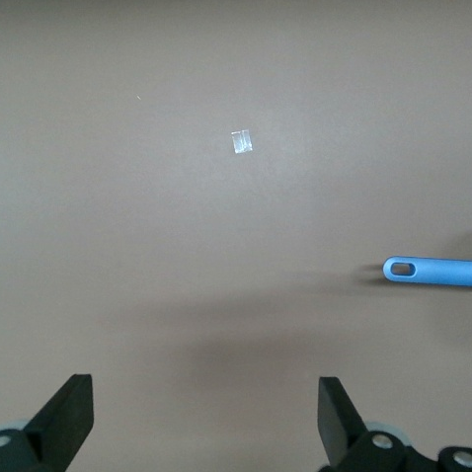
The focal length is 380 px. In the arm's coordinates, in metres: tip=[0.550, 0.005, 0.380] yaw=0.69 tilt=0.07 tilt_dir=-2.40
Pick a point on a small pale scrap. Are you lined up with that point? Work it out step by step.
Small pale scrap: at (243, 141)
Where the gripper would land: (243, 257)
Gap right in the image ≈ 0.004 m
Gap up in the image ≈ 0.163 m
Image right, in the arm's axes = (cos(yaw), sin(yaw)) = (cos(0.69), sin(0.69)) = (0.771, 0.637)
Image up, in the arm's axes = (-sin(yaw), cos(yaw)) = (-0.637, 0.771)
Move = gap right × image right + gap up × image up = 0.004 × (0.771, 0.637) + 0.163 × (-0.637, 0.771) = (-0.101, 0.128) m
Target = tip + move = (0.550, 0.005) + (-0.101, 0.128) = (0.449, 0.133) m
Distance to move = √((-0.101)² + 0.128²) = 0.163 m
Lined up (within 0.02 m)? 0.163 ≥ 0.02, so no
